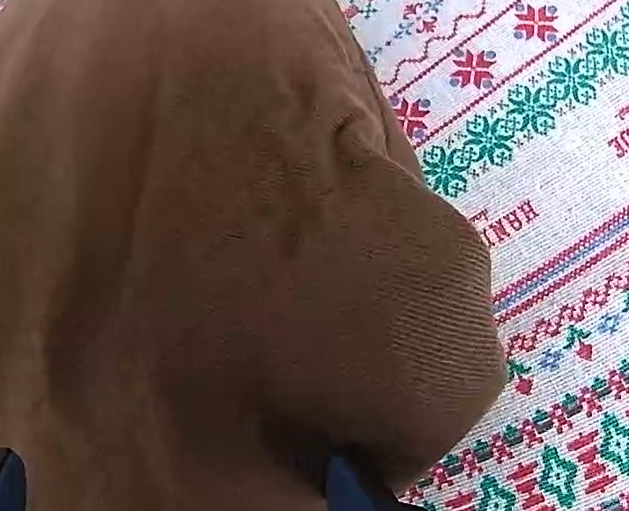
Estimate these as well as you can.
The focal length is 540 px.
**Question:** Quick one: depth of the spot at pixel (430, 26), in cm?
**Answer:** I'd say 17.8 centimeters.

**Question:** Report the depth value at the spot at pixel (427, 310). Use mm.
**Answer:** The spot at pixel (427, 310) sits about 110 millimeters away.

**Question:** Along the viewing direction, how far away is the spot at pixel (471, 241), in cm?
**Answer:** I'd say 11.2 centimeters.

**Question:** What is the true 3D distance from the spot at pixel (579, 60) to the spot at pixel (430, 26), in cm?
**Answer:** roughly 5.4 centimeters

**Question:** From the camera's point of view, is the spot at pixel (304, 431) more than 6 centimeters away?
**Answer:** Yep.

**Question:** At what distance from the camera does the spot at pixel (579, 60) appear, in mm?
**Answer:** The depth is 147 millimeters.

